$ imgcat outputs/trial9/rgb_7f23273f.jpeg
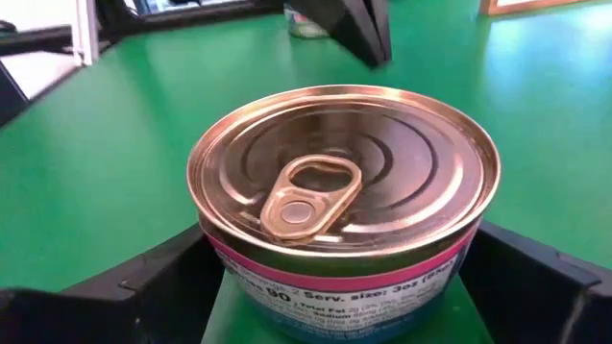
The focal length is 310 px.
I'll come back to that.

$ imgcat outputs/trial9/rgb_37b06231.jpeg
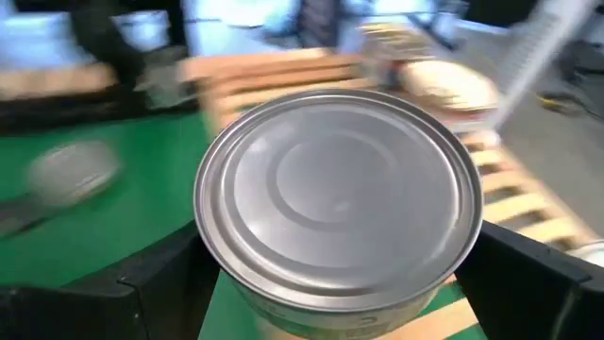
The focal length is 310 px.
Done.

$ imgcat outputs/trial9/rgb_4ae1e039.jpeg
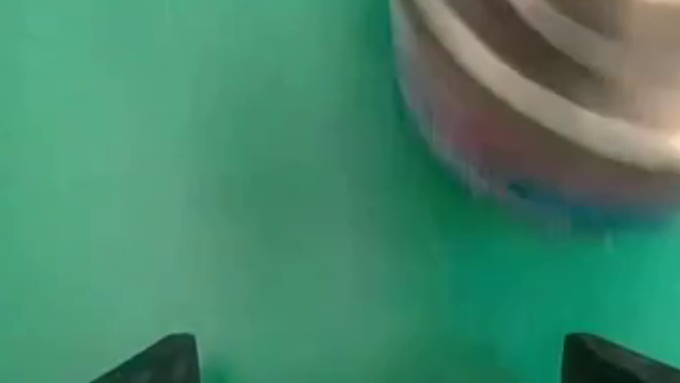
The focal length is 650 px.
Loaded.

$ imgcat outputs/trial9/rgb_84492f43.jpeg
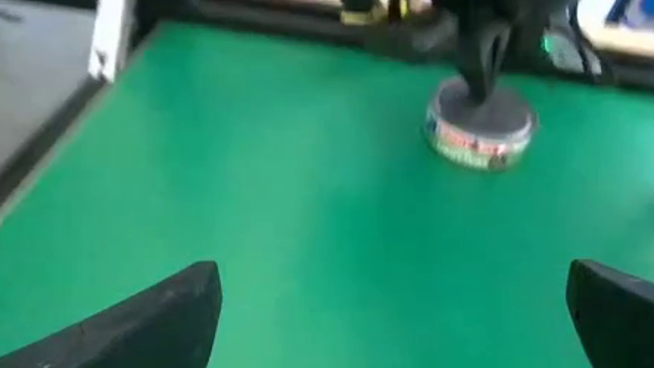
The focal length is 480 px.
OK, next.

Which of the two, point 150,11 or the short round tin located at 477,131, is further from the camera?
Point 150,11

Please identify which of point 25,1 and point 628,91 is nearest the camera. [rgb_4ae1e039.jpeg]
Point 628,91

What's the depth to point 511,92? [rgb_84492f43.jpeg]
About 15.7 inches

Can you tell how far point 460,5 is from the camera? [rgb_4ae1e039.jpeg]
About 3.5 inches

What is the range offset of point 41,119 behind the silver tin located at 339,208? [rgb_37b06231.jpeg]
About 15.5 inches

